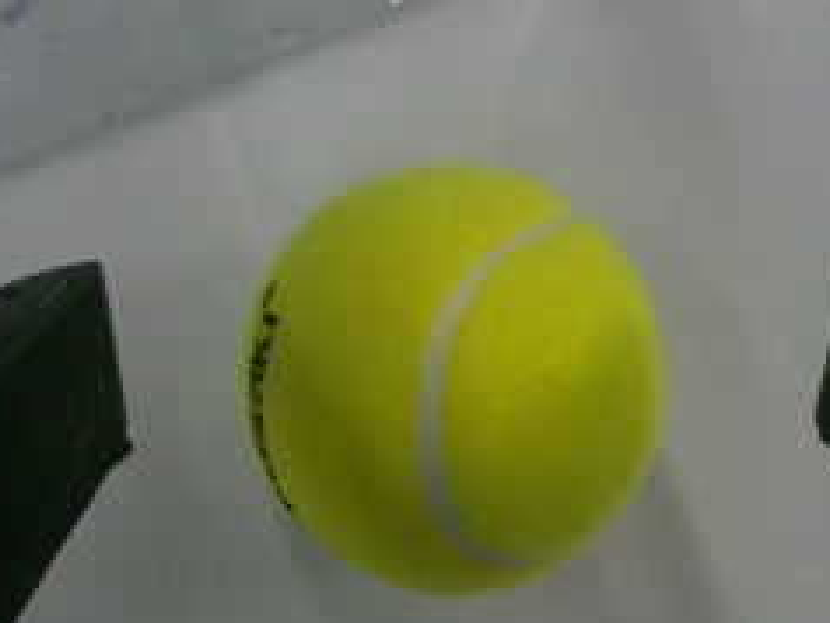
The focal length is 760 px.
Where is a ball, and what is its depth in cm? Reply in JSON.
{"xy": [457, 376], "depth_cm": 9.4}
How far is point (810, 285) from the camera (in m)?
0.16
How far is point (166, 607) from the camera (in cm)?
15.2
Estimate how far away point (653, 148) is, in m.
0.16
